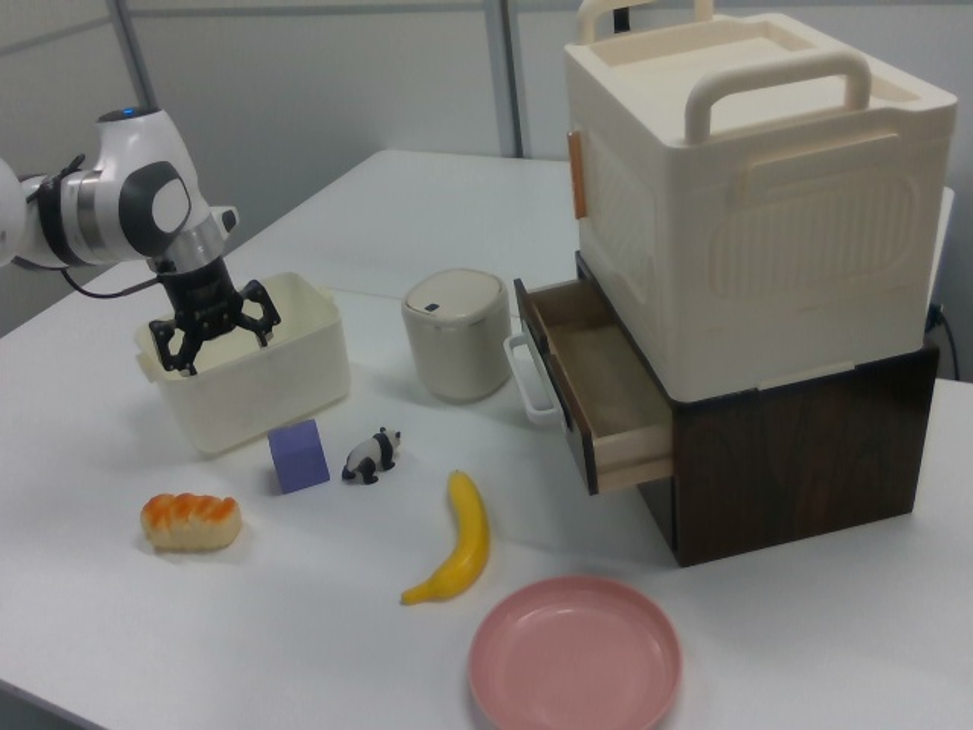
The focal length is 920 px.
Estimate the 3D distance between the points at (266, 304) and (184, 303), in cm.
10.8
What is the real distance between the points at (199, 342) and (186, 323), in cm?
3.0
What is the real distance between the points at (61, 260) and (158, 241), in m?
0.105
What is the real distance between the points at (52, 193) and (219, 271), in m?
0.211
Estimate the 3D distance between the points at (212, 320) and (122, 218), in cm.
23.4
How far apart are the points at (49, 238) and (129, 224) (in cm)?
8.9
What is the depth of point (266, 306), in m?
1.158
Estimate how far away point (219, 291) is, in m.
1.093
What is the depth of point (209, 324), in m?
1.119
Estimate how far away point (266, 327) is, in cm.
117.7
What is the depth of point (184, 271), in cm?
106.6
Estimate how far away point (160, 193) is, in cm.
94.0
